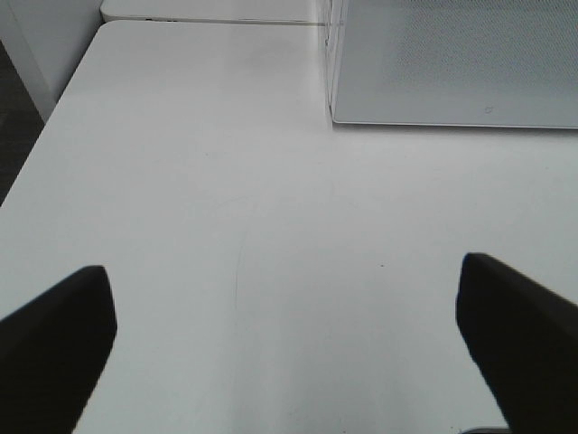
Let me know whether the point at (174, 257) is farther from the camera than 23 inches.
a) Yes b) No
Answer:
b
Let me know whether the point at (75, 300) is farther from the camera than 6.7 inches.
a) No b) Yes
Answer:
a
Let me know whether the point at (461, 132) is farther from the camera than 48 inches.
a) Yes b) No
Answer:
b
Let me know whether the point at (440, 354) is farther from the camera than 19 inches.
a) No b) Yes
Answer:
a
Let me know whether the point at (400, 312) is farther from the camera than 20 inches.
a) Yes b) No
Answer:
b
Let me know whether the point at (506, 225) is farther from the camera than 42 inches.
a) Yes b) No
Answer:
b
